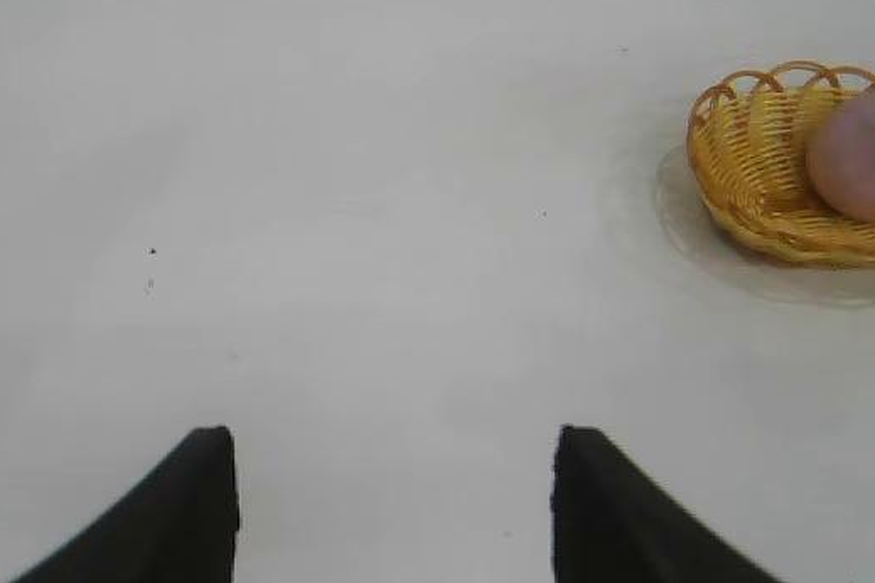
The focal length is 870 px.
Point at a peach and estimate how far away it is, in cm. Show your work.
Position in the image: (870, 157)
Opposite edges: (866, 91), (866, 221)
Span in the image = 221 - 91 = 130 px
Actual span ~ 6.2 cm
Depth = focal length * actual span / span in the image = 870 * 6.2 / 130 = 41.5 cm
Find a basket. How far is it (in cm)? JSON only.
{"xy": [740, 181], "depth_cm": 42.0}
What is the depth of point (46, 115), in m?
0.453
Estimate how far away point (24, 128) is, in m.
0.447
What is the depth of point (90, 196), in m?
0.423
